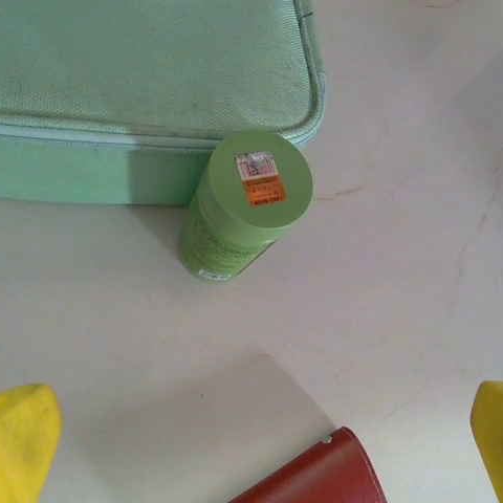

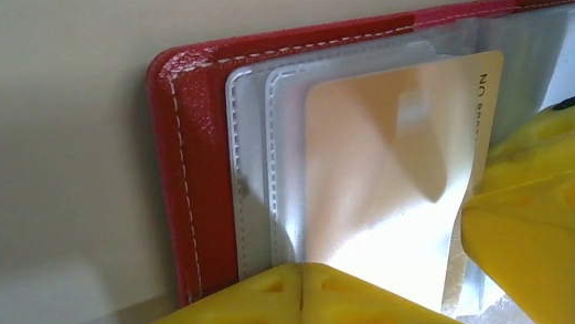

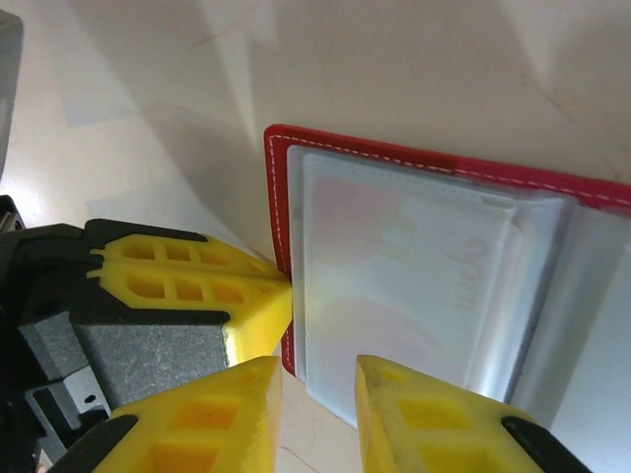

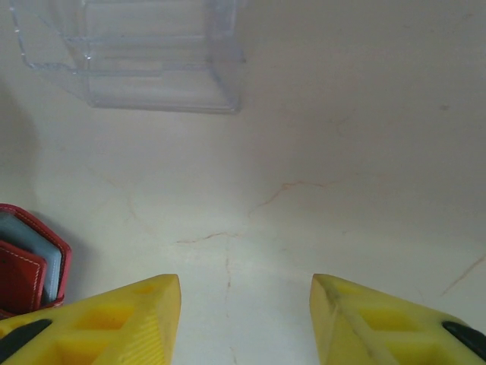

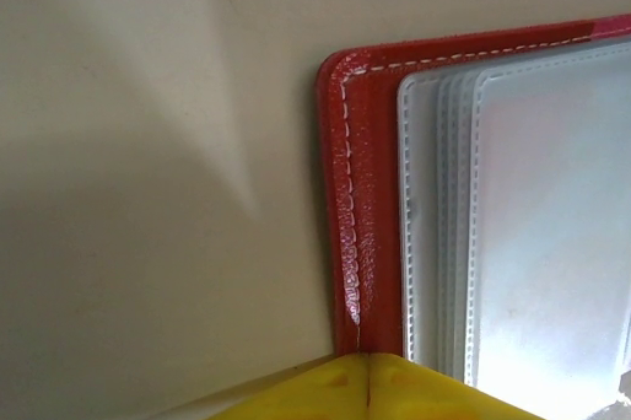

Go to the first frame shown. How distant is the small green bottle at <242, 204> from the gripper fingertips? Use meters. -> 0.097
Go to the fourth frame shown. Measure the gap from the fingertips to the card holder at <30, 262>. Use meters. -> 0.153
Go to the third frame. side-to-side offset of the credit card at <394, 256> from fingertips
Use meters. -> right 0.019
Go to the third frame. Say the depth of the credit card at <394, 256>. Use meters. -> 0.098
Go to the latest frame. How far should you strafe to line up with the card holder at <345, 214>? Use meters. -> left 0.004
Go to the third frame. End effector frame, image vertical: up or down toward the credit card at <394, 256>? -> up
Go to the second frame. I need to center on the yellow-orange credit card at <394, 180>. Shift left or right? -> right
